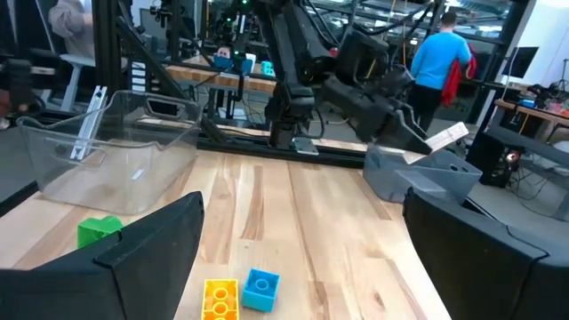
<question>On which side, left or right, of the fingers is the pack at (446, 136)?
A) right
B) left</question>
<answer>A</answer>
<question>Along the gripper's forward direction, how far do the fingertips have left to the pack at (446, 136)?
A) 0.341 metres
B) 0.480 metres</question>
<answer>A</answer>
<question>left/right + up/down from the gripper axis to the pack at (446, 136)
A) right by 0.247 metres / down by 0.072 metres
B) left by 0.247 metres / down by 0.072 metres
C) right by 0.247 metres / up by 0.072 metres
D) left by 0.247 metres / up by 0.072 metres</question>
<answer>A</answer>
